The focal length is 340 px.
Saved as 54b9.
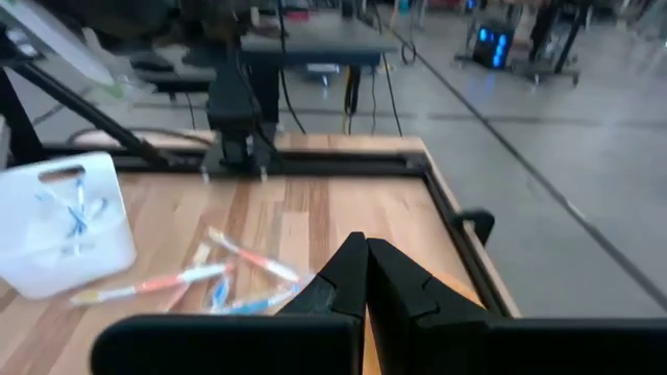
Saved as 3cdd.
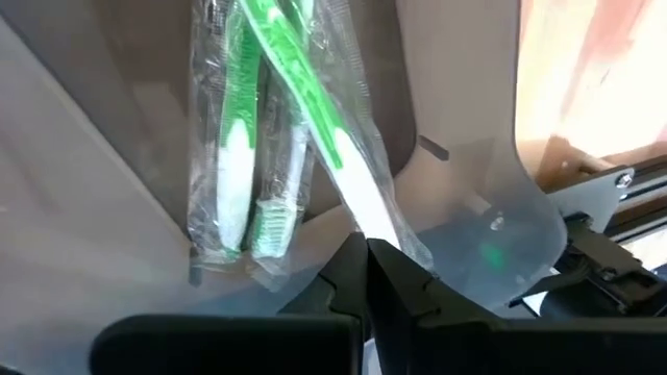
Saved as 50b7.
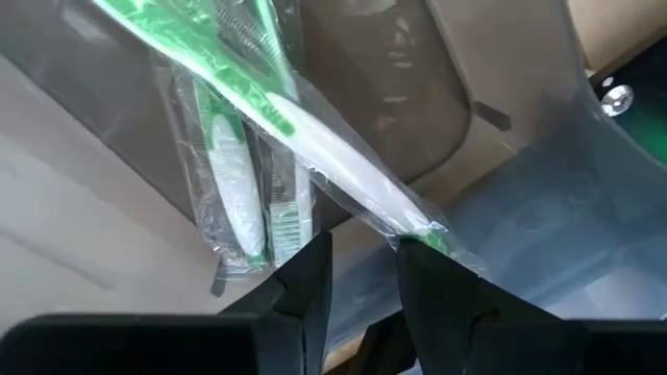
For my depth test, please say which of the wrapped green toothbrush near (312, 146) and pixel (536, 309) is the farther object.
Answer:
The wrapped green toothbrush near (312, 146).
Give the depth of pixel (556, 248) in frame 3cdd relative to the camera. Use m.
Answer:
Around 0.20m.
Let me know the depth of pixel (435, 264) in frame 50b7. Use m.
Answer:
Around 0.08m.
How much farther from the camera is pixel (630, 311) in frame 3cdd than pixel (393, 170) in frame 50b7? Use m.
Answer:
0.04m.
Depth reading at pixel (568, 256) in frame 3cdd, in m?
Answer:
Around 0.20m.
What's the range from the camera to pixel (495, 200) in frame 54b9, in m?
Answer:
Around 2.13m.
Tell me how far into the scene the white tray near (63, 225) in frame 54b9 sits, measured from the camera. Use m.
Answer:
Around 0.48m.
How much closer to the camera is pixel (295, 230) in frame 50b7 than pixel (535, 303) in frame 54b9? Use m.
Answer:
1.38m.
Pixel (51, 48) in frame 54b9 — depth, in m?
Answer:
Around 0.18m.
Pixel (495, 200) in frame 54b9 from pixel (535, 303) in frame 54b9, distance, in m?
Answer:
Around 0.77m.
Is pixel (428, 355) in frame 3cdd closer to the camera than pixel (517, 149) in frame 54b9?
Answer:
Yep.
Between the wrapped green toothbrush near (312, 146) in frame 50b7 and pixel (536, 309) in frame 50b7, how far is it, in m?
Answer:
Around 0.07m.
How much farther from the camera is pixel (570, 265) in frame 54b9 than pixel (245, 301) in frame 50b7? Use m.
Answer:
1.65m.
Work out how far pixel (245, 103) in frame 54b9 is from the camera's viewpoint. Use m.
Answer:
Around 0.56m.
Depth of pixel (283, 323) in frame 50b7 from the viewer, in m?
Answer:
Around 0.04m.
